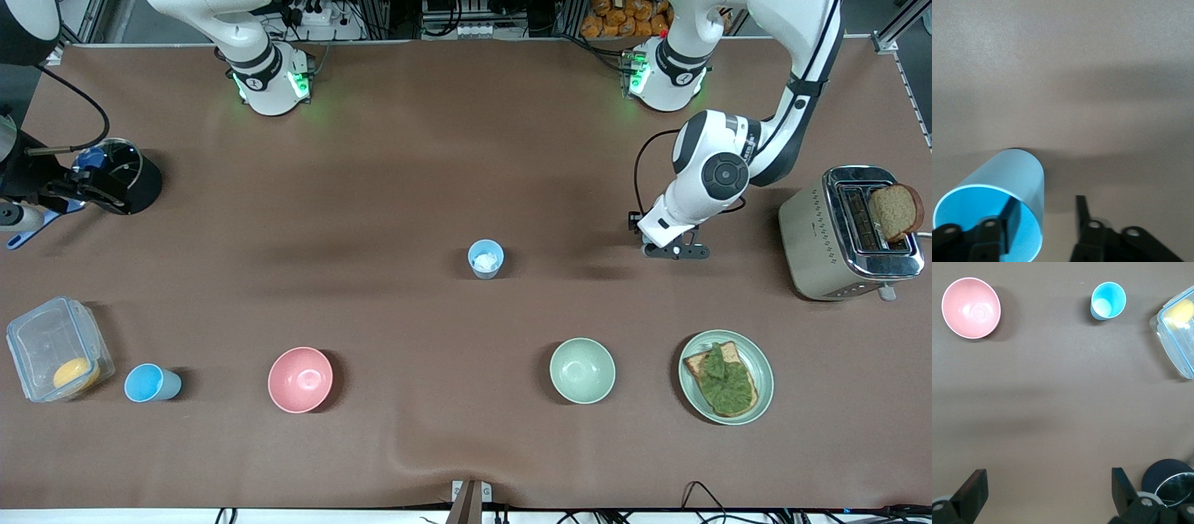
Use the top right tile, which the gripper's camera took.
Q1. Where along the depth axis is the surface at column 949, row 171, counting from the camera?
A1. Roughly 22.5 cm from the viewpoint.

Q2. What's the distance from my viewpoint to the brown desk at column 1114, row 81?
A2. 19.3 cm from the camera.

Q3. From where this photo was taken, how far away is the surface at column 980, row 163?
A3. 22.1 cm, roughly.

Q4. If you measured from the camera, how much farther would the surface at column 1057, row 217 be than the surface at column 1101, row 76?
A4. It's 4.9 cm farther away.

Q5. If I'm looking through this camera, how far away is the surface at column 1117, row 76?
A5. It's roughly 19.1 cm from the lens.

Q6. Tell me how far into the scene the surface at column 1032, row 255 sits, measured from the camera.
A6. It's 15.1 cm away.

